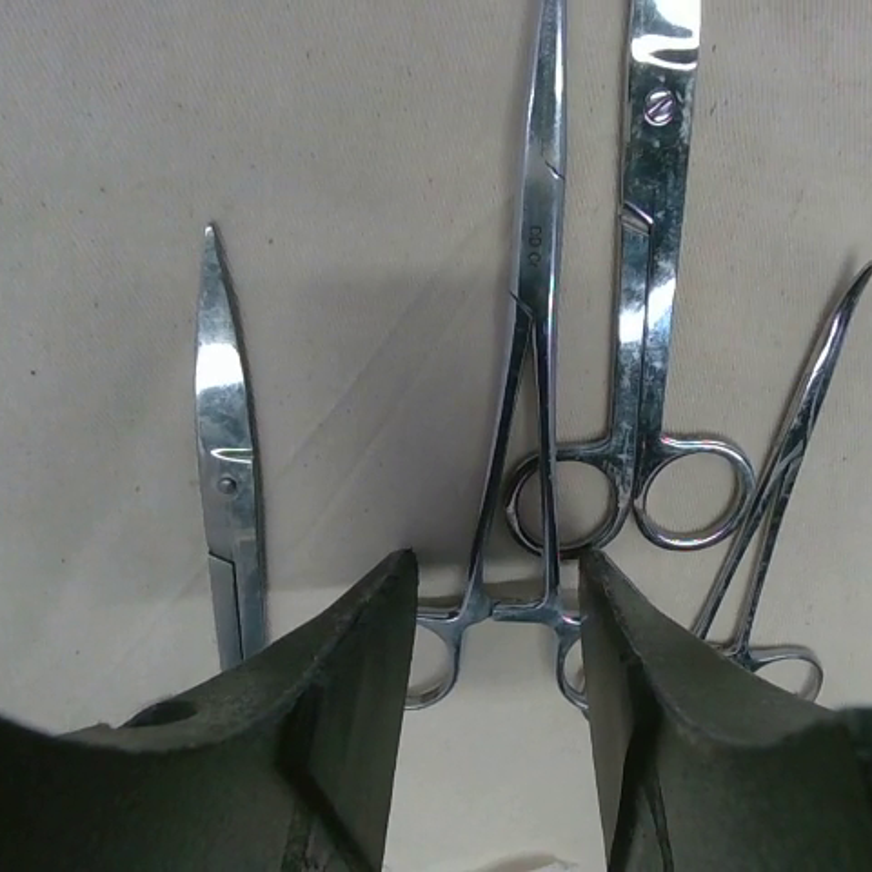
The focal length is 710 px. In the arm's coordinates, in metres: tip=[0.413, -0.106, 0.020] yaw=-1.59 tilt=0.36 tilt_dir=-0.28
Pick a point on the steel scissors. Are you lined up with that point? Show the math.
Steel scissors: at (226, 435)
Where the gripper would land: (499, 552)
Gap right in the image ≈ -0.049 m
Gap up in the image ≈ 0.031 m
Image right, in the arm's axes = (cos(yaw), sin(yaw)) = (cos(-1.59), sin(-1.59)) = (-0.019, -1.000)
Image up, in the arm's axes = (-sin(yaw), cos(yaw)) = (1.000, -0.019)
Move = gap right * image right + gap up * image up = -0.049 * (-0.019, -1.000) + 0.031 * (1.000, -0.019) = (0.032, 0.048) m
Goal = tip + move = (0.413, -0.106) + (0.032, 0.048) = (0.445, -0.058) m
Length of the move = sqrt(0.032^2 + 0.048^2) = 0.058 m
Lined up (within 0.02 m)? 0.058 >= 0.02, so no
